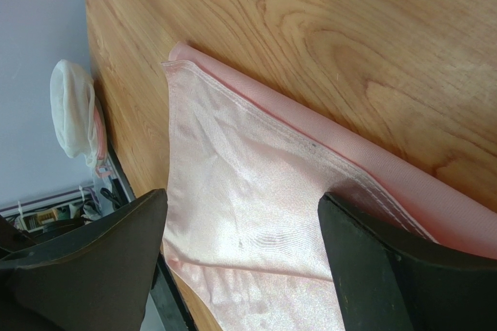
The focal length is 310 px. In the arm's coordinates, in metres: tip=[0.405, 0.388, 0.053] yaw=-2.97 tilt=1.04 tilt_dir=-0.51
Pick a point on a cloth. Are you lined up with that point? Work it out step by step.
Cloth: pixel (262, 154)
Going straight down, the gripper lands at: (289, 180)
Error right in the picture ≈ -0.022 m
Error up in the picture ≈ 0.010 m
Picture right, in the arm's axes = (cos(yaw), sin(yaw)) = (cos(-2.97), sin(-2.97)) = (-0.985, -0.171)
Picture up, in the arm's axes = (-sin(yaw), cos(yaw)) = (0.171, -0.985)
Move = error right × picture right + error up × picture up = -0.022 × (-0.985, -0.171) + 0.010 × (0.171, -0.985) = (0.023, -0.006) m
New position = tip + move = (0.405, 0.388) + (0.023, -0.006) = (0.428, 0.382) m
Distance to move = √(0.023² + (-0.006)²) = 0.024 m
Lined up (within 0.02 m)? 0.024 ≥ 0.02, so no
